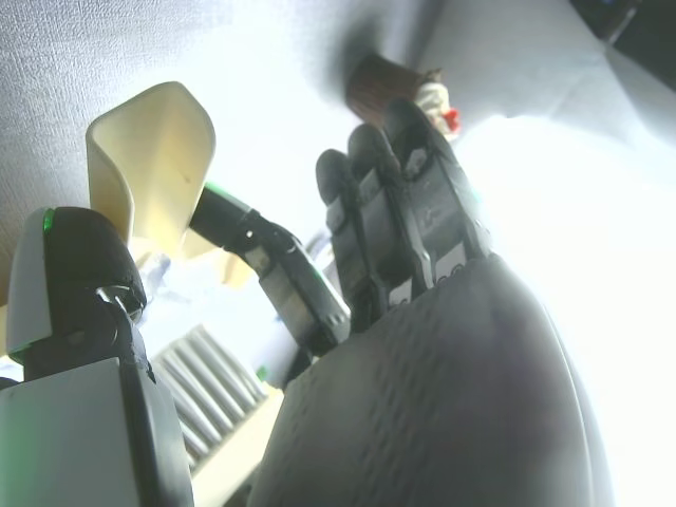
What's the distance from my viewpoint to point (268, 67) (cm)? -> 16.6cm
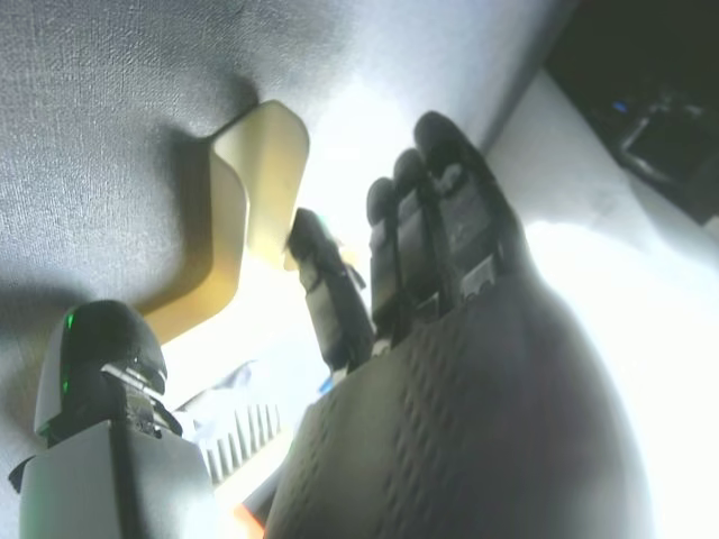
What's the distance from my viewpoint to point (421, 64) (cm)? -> 17.7cm
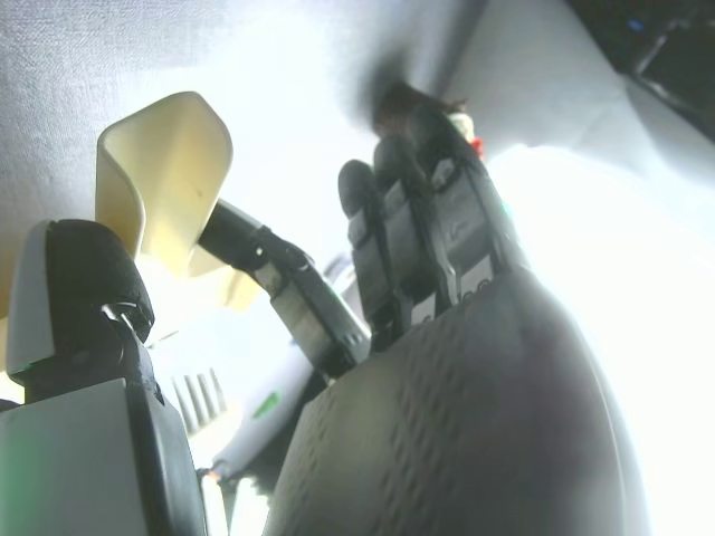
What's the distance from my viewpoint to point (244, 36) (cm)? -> 13.7cm
